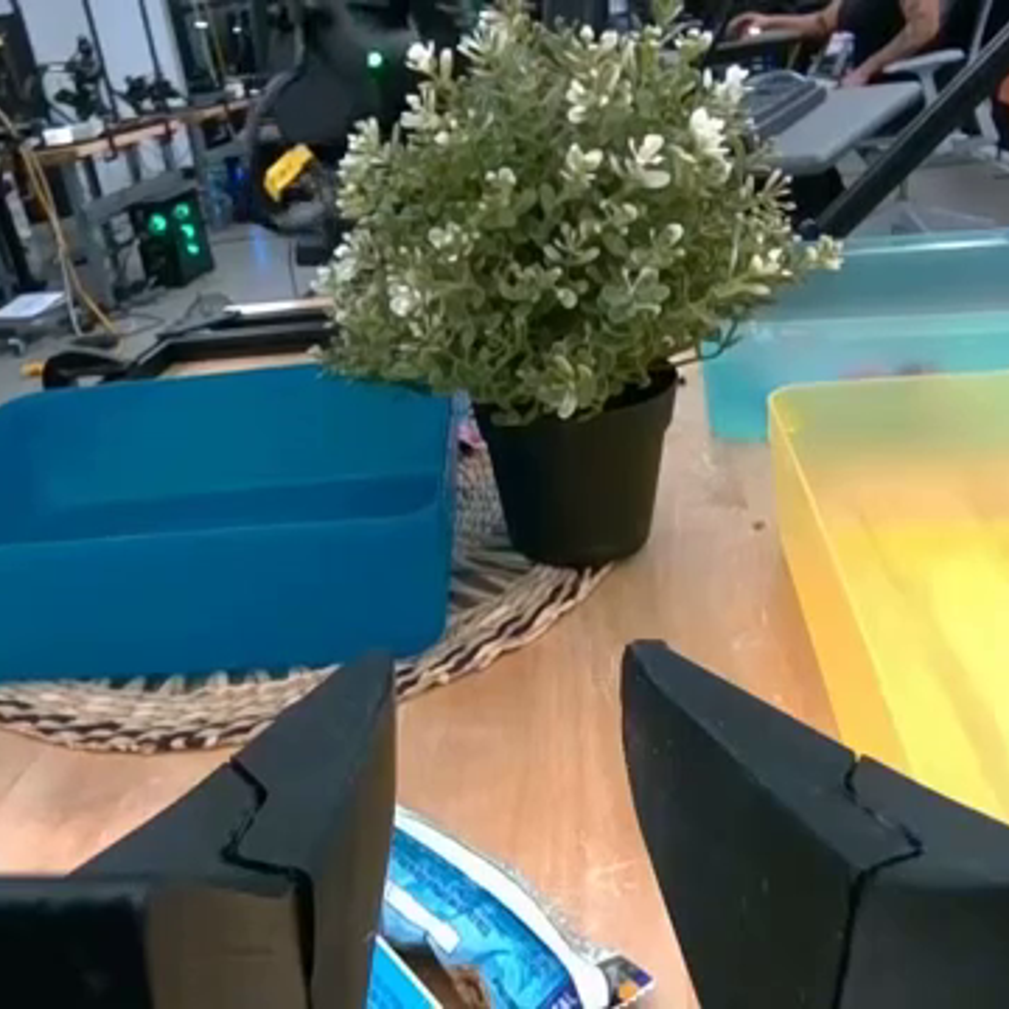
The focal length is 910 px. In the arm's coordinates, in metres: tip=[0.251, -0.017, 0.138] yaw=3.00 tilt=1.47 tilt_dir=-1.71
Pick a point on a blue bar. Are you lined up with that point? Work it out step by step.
Blue bar: pixel (480, 940)
Going straight down, the gripper lands: below the image
Gap right in the image ≈ -0.008 m
Gap up in the image ≈ 0.065 m
Image right, in the arm's axes = (cos(yaw), sin(yaw)) = (cos(3.00), sin(3.00)) = (-0.990, 0.141)
Image up, in the arm's axes = (-sin(yaw), cos(yaw)) = (-0.141, -0.990)
Move = gap right · image right + gap up · image up = -0.008 · (-0.990, 0.141) + 0.065 · (-0.141, -0.990) = (-0.001, -0.065) m
Target = tip + move = (0.251, -0.017) + (-0.001, -0.065) = (0.250, -0.082) m
Length of the move = √((-0.001)² + (-0.065)²) = 0.065 m
Lined up (within 0.02 m)? 0.065 ≥ 0.02, so no
